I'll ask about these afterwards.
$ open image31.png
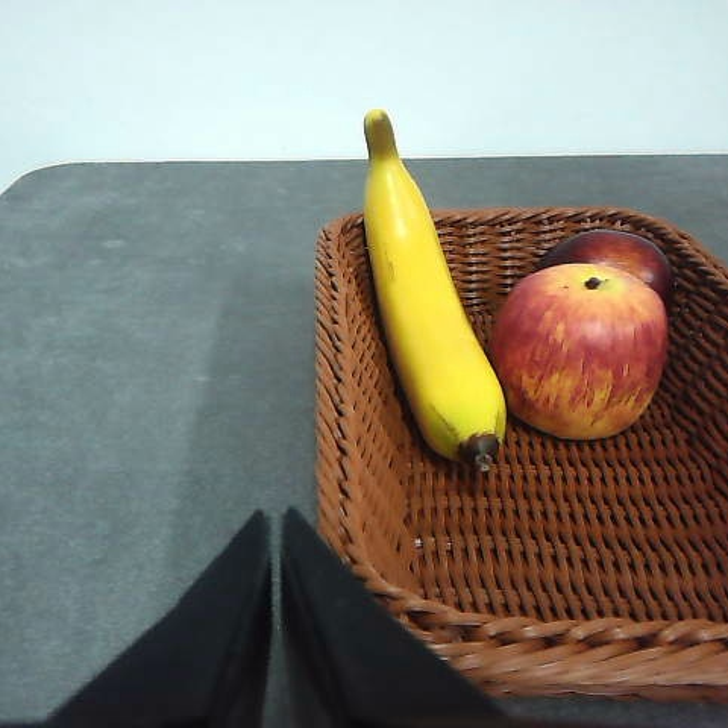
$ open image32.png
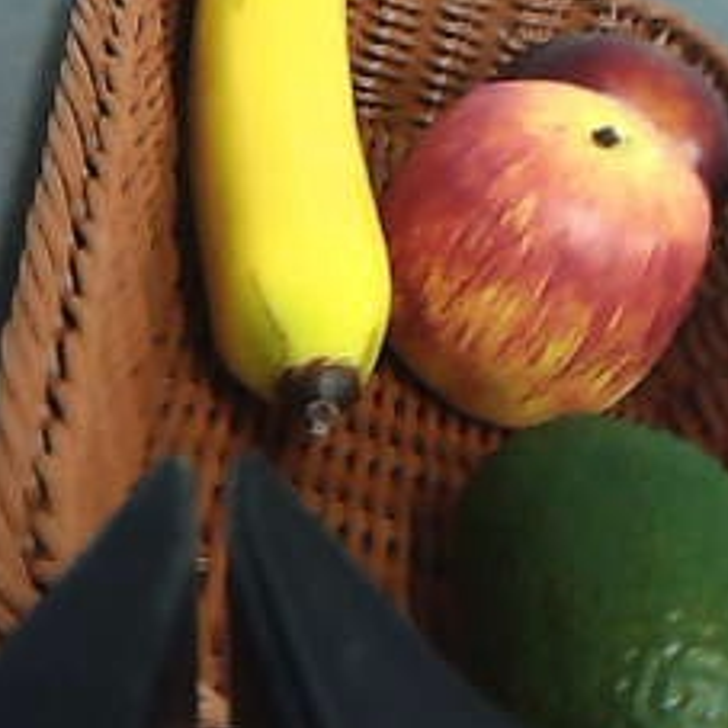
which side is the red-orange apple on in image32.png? right
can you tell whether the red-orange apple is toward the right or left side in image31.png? right
